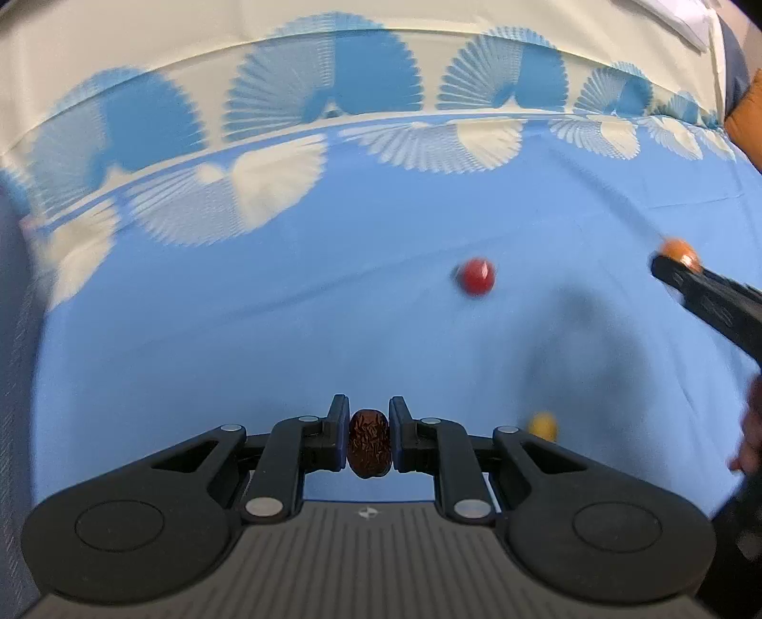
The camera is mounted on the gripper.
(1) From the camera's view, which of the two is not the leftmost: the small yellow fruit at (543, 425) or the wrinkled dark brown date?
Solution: the small yellow fruit
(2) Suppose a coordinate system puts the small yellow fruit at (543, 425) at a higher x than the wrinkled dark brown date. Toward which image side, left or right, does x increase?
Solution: right
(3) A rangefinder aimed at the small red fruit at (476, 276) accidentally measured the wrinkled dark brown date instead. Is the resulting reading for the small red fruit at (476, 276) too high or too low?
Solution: too low
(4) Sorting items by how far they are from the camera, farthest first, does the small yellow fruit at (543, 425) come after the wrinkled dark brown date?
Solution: no
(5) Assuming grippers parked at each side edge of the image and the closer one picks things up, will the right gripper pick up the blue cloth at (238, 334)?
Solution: no
